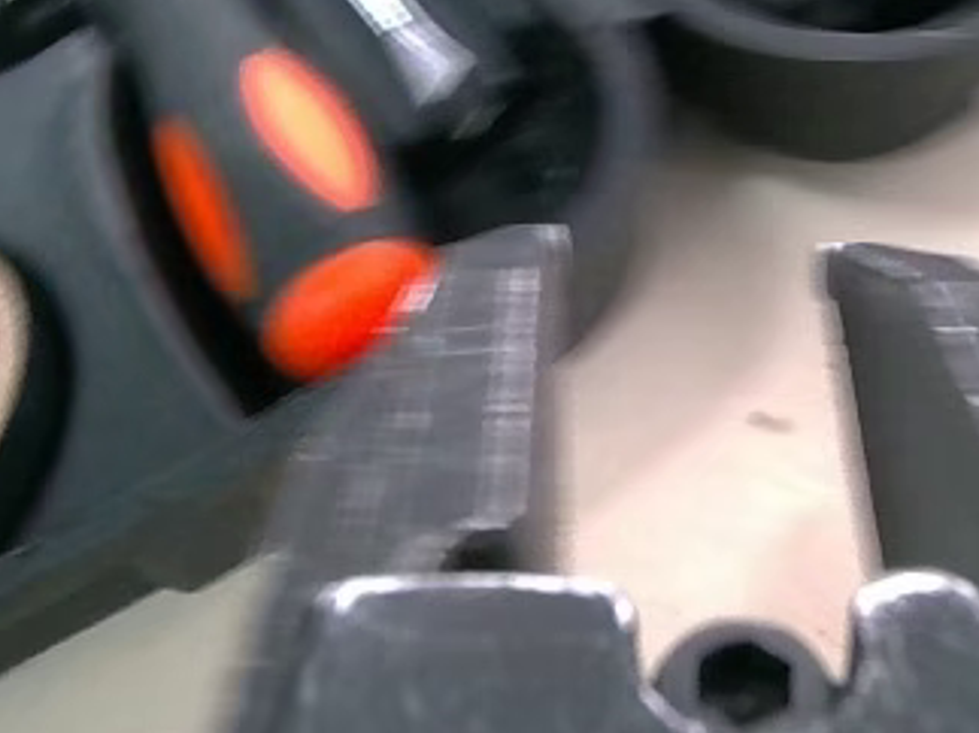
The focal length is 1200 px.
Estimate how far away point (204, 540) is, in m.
0.134
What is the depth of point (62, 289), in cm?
14.5
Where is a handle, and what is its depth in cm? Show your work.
Position in the image: (280, 189)
Endpoints: (162, 177), (331, 82)
Apparent size = sqrt((331 - 162)^2 + (177 - 82)^2) = 194 px
True size ≈ 2.5 cm
Distance = focal length * true size / apparent size = 1200 * 2.5 / 194 = 15.5 cm
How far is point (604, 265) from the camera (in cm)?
14.0
